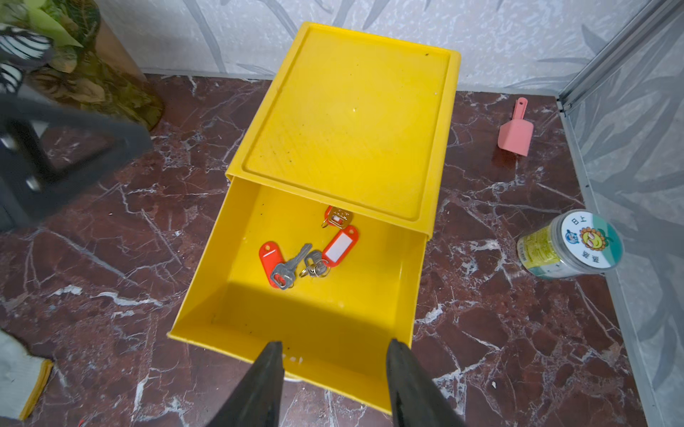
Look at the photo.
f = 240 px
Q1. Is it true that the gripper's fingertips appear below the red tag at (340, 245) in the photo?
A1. Yes.

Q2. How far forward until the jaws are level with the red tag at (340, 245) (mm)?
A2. 156 millimeters.

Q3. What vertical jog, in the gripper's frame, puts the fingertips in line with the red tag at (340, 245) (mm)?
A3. Down: 56 millimeters.

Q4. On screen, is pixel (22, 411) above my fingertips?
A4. No.

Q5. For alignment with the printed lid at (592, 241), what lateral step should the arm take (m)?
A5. Right: 0.352 meters.

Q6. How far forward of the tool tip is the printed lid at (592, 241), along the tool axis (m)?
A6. 0.219 meters.

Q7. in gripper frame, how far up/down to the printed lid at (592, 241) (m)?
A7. Down: 0.088 meters.

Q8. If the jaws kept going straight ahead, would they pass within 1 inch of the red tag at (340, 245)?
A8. No.

